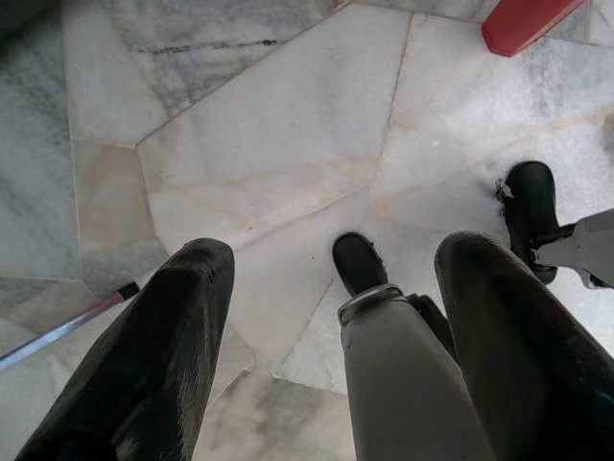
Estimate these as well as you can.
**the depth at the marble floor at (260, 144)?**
0.638 metres

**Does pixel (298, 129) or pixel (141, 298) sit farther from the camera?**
Pixel (298, 129)

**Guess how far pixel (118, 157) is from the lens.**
0.663 metres

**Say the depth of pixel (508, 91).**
0.594 metres

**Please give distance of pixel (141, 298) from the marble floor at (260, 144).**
0.593 metres

